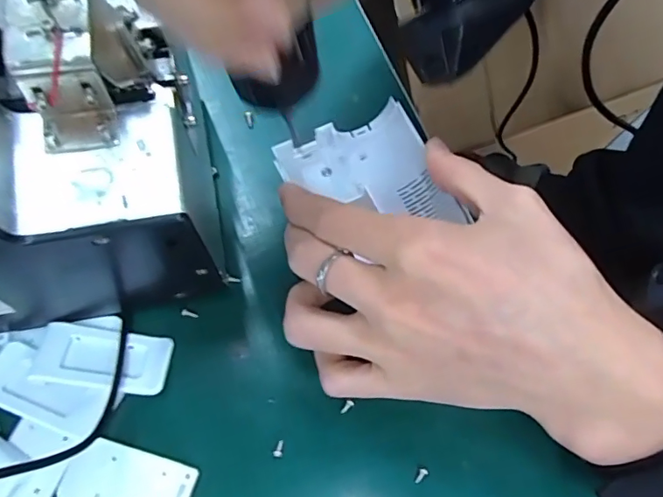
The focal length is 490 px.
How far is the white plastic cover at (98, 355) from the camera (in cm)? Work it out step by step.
Edge pixels: (37, 350), (168, 370)
Physical size ≈ 6.0 cm
Size in the image = √((168 − 37)² + (370 − 350)²) = 133 px
Depth = focal length × physical size / size in the image = 490 × 6.0 / 133 = 22.1 cm
